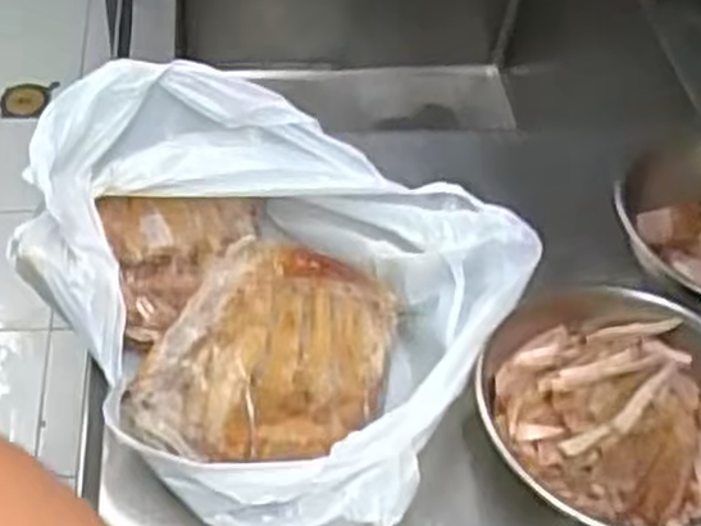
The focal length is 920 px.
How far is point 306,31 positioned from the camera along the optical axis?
58.15 inches

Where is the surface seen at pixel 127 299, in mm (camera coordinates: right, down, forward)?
(-167, 27, 675)

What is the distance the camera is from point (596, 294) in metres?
0.723

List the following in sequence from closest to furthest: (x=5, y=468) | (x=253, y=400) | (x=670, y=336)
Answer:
(x=5, y=468) → (x=253, y=400) → (x=670, y=336)

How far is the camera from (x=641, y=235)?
800 mm

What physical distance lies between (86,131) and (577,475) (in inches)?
16.66

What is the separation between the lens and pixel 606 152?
0.872 meters

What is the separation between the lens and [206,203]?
2.436 feet

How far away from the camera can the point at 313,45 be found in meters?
1.498

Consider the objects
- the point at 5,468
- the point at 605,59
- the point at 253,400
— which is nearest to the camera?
the point at 5,468

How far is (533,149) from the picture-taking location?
0.904 m

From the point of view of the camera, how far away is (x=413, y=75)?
149.7 cm

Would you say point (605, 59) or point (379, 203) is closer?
point (379, 203)

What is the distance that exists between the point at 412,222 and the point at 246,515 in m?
0.257

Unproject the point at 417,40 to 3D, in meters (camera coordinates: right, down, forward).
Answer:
(0.101, -0.355, 1.487)

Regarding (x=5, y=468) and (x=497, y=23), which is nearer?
(x=5, y=468)

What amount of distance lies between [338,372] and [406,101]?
909mm

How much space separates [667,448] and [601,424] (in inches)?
2.06

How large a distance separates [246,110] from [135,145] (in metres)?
0.095

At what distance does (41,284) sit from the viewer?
0.660 meters

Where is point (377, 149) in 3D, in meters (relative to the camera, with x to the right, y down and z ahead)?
(0.024, -0.114, 0.929)

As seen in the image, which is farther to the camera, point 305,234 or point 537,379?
point 305,234

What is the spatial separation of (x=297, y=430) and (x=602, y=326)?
0.805 ft
